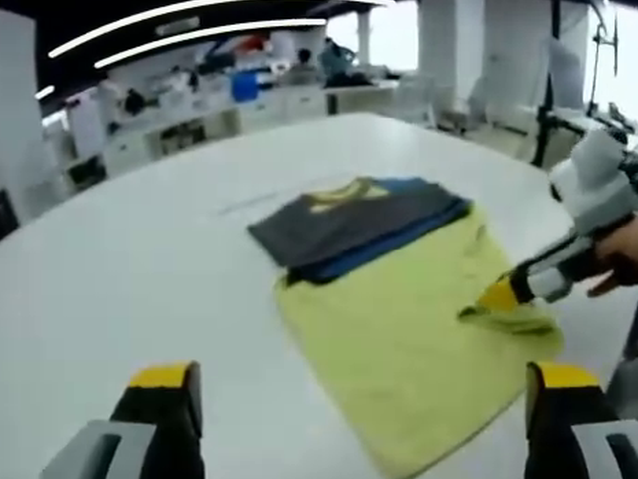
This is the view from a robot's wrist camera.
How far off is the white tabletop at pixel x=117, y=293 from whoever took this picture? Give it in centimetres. 34.6 centimetres.
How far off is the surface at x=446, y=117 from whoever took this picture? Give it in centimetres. 317.5 centimetres.
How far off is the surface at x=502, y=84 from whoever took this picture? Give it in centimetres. 349.7 centimetres.
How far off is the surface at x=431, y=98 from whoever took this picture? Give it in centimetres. 245.7 centimetres.
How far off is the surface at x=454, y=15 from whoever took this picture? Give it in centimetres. 297.1 centimetres.
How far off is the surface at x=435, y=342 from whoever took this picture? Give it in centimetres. 24.1 centimetres.
